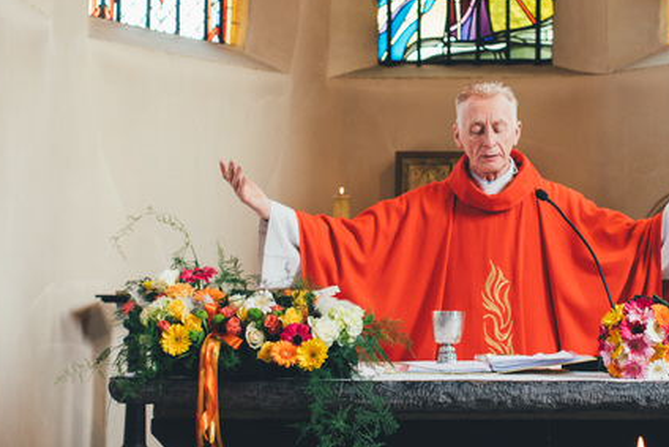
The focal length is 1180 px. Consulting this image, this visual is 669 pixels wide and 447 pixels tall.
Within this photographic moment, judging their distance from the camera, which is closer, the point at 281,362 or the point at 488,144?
the point at 281,362

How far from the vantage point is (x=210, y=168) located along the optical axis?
6.96 metres

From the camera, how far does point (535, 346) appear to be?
4737mm

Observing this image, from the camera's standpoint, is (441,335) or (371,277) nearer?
(441,335)

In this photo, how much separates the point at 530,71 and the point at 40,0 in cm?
309

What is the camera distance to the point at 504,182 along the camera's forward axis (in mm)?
4814

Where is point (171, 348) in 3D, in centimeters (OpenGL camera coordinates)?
(-43, -33, -320)

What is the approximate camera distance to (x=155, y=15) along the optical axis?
710 centimetres

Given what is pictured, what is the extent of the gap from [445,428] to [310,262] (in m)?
1.30

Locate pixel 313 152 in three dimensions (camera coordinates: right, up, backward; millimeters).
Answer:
(-127, 445, -7447)

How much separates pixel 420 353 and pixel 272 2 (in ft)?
11.2

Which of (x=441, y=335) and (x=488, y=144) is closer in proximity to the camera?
(x=441, y=335)

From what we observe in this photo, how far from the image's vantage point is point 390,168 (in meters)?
7.46

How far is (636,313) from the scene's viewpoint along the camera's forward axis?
3133mm

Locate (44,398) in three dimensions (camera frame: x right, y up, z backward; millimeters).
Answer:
(-1372, -837, -5857)

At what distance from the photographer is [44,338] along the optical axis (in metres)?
5.85

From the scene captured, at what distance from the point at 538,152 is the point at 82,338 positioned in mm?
2969

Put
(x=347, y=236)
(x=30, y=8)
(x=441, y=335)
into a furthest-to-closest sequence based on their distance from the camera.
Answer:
(x=30, y=8) → (x=347, y=236) → (x=441, y=335)

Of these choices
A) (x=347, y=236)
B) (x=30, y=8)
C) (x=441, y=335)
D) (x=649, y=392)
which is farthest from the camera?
(x=30, y=8)

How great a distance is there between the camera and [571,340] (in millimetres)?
4755

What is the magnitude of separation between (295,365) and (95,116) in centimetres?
352

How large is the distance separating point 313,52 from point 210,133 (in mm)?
952

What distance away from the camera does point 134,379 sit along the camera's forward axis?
3.30m
